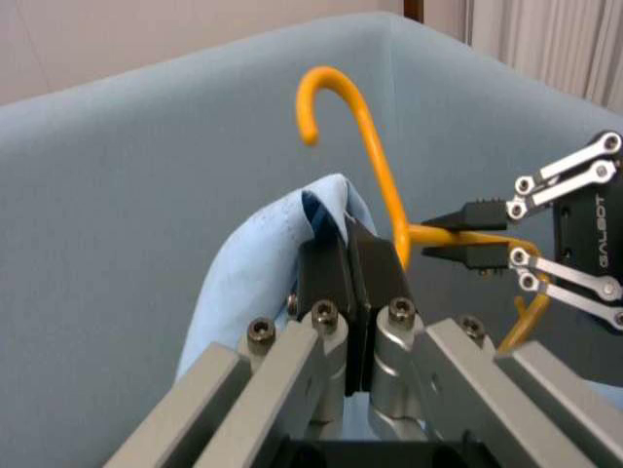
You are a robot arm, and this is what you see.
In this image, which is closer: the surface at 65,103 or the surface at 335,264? The surface at 335,264
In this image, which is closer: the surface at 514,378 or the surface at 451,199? The surface at 514,378
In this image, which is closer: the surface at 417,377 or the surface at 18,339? The surface at 417,377
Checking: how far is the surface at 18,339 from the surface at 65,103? Approx. 225 mm
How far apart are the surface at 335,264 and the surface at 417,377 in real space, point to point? Approx. 42 mm
